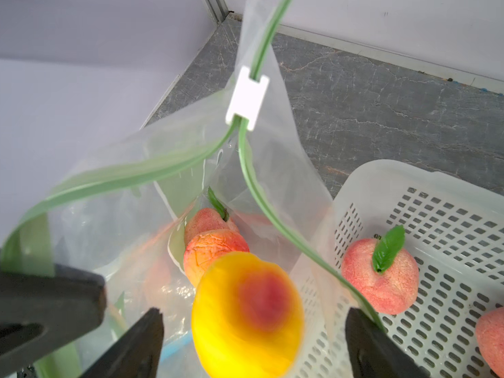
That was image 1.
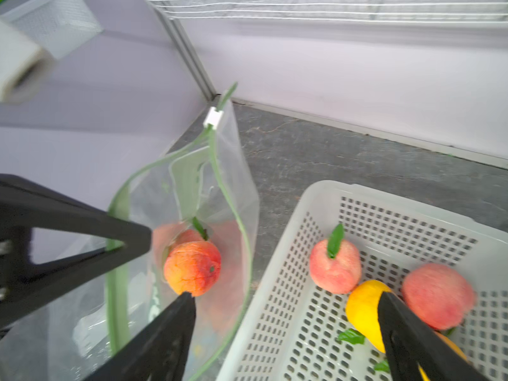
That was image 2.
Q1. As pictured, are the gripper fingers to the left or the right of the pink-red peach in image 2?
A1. left

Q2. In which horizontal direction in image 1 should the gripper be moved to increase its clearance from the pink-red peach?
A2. left

